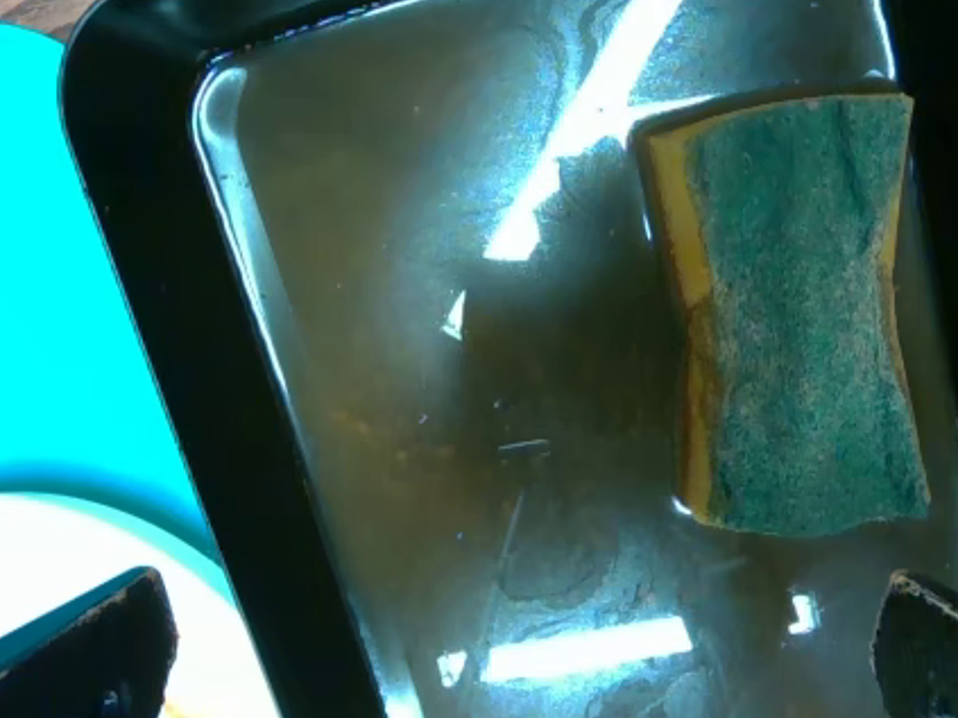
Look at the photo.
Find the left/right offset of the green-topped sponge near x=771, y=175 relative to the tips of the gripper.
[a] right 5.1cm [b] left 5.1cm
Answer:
a
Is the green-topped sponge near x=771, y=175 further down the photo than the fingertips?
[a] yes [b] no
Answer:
b
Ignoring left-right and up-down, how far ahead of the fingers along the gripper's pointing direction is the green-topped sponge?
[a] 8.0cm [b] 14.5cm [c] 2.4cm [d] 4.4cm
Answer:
a
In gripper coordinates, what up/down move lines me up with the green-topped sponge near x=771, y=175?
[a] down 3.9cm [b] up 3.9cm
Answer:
b
